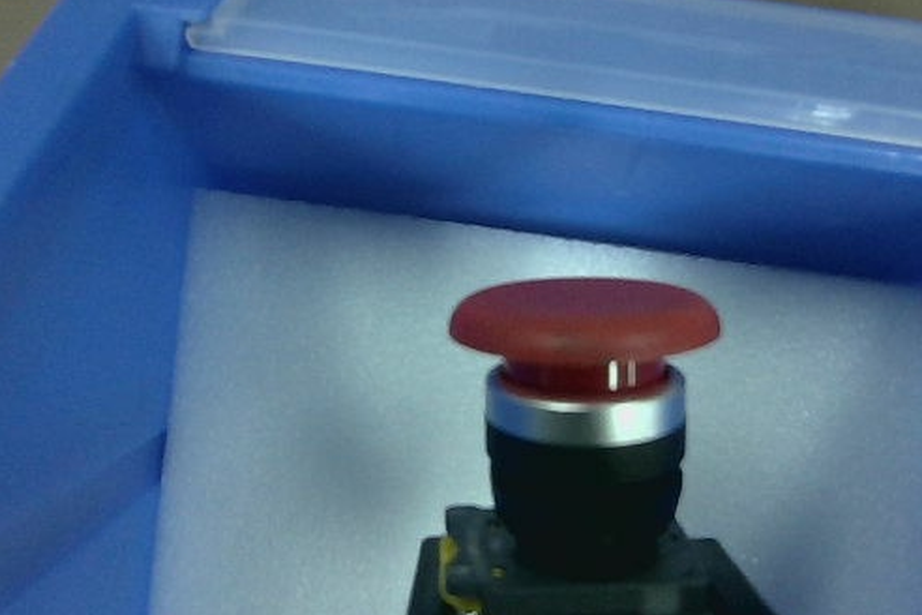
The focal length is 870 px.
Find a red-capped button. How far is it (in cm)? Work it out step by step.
Location: (570, 336)
Endpoints: (452, 336), (716, 336)
Apparent size = 716 − 452 = 264 px
True size ≈ 4.3 cm
Distance from the camera = focal length × true size / apparent size = 870 × 4.3 / 264 = 14.2 cm
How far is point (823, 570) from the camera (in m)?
0.194
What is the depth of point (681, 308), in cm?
14.1
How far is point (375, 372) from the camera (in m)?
0.190
